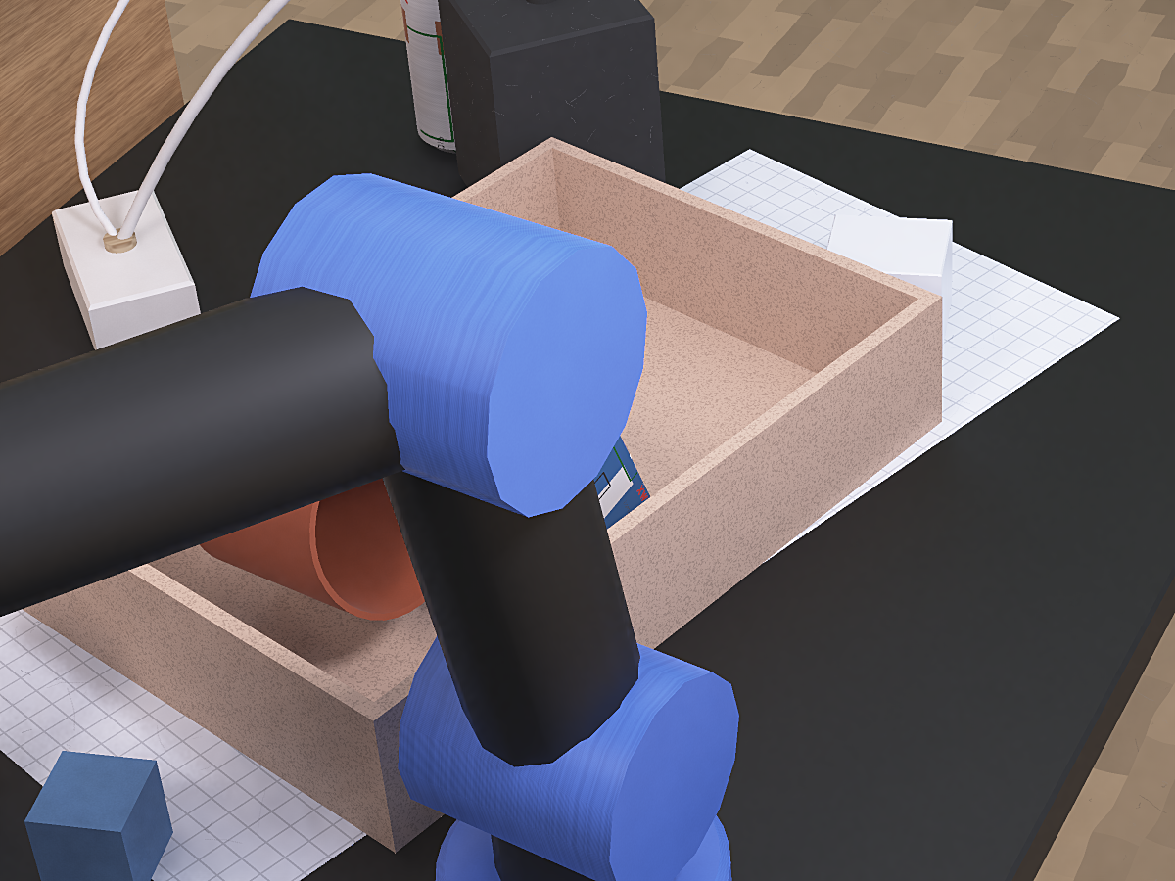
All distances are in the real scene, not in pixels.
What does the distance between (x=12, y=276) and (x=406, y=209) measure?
70.4 cm

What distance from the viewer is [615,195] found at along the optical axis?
4.631ft

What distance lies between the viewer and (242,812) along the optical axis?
45.15 inches

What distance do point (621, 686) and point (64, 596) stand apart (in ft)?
1.18

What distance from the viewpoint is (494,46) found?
141.2 cm

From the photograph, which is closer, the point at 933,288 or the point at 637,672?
the point at 637,672

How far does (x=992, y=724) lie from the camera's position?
3.792 ft

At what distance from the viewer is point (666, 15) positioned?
3002 millimetres

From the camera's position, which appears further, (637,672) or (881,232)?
(881,232)

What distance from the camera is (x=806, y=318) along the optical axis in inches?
53.27

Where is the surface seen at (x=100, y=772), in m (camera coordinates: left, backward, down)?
(0.203, -1.112, 0.138)

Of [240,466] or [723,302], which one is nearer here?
[240,466]

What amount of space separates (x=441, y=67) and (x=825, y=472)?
1.336ft

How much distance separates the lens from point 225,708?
3.826ft

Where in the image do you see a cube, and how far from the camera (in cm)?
[99,819], 108.9 cm

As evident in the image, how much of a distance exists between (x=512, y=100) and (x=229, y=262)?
0.642 ft

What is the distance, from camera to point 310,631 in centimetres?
123.5

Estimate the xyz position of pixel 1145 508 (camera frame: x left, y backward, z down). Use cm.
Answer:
(-26.4, -126.6, 3.2)
